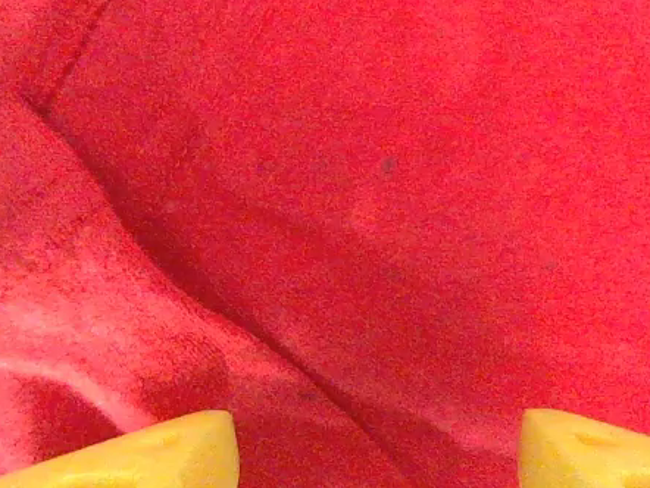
Need depth of the red t-shirt at (499, 133) from the camera.
A) 175 mm B) 90 mm
B
Would you say the spot at pixel (62, 484) or the spot at pixel (196, 188) is farther from the camera?
A) the spot at pixel (62, 484) B) the spot at pixel (196, 188)
B
Is the spot at pixel (574, 50) less than 40 mm from the camera?
A) No B) Yes
A
how far is the spot at pixel (196, 188) from the red t-shirt at (499, 133) in real life
A) 306 mm B) 90 mm C) 166 mm D) 49 mm
D
The spot at pixel (18, 468) is how far from the camera?
A) 97 mm B) 43 mm C) 64 mm D) 28 mm
A
